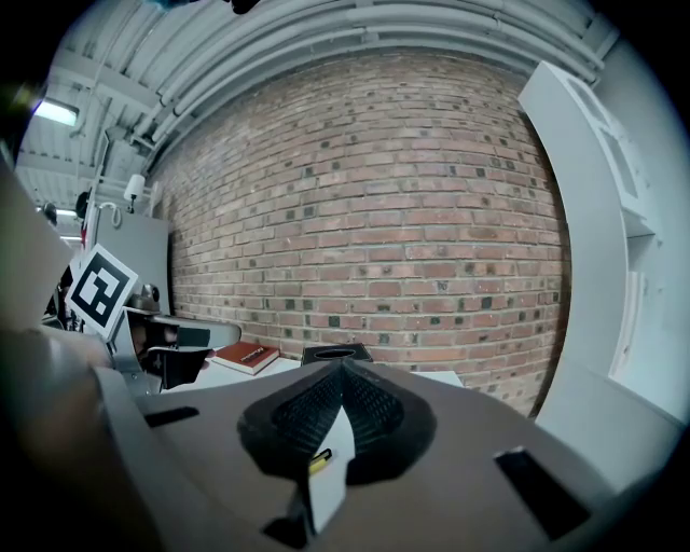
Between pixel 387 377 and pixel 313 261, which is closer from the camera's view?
pixel 387 377

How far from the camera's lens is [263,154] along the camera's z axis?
625mm

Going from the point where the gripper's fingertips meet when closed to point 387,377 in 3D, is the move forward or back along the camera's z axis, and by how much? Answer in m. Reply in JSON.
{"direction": "back", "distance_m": 0.025}

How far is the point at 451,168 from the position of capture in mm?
458

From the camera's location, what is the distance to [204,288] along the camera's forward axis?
725 millimetres

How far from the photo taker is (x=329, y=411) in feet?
0.29

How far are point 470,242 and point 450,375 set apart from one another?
44.2 cm

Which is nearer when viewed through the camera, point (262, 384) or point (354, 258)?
point (262, 384)

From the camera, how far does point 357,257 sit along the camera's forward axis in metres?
0.54

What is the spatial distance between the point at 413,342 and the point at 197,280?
1.11 metres

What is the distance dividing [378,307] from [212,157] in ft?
4.24

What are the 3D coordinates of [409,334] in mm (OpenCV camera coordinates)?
(213, 192, 507)

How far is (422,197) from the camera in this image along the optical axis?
19.18 inches

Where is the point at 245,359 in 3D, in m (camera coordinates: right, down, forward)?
(-0.365, 0.302, 0.506)

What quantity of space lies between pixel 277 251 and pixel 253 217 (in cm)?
21.1

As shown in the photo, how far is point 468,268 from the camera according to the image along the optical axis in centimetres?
46.0

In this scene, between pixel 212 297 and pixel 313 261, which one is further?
pixel 212 297

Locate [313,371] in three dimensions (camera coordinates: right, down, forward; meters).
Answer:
(-0.020, 0.059, 0.092)

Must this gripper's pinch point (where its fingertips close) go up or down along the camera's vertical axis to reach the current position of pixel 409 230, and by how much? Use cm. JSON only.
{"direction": "up", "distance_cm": 20.6}

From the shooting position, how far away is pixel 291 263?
0.59 metres

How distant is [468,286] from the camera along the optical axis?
461 millimetres

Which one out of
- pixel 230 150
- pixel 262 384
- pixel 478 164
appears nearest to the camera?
pixel 262 384

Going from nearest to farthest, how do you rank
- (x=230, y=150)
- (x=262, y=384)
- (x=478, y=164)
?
1. (x=262, y=384)
2. (x=478, y=164)
3. (x=230, y=150)

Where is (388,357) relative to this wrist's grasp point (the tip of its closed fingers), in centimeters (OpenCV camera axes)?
(15.8, 22.5, 41.6)

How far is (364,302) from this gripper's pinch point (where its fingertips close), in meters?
0.44

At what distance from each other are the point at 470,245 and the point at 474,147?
1.335 ft

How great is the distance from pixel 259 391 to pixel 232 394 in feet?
0.04
